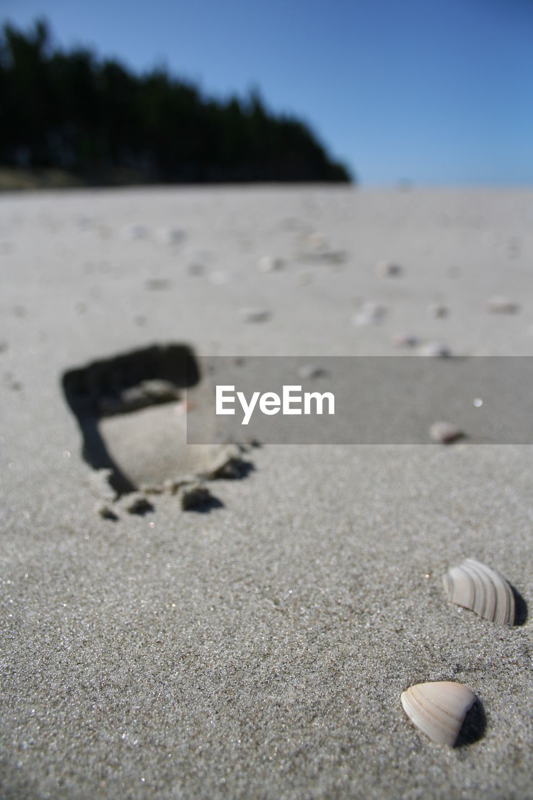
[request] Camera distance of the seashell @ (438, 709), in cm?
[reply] 38.2 cm
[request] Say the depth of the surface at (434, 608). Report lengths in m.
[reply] 0.433 m
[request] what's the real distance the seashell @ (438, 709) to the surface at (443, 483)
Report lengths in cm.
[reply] 17.5 cm
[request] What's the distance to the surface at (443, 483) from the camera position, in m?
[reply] 0.525 m
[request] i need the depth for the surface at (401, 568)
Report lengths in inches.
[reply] 18.0 in
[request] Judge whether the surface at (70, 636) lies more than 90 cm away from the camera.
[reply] no
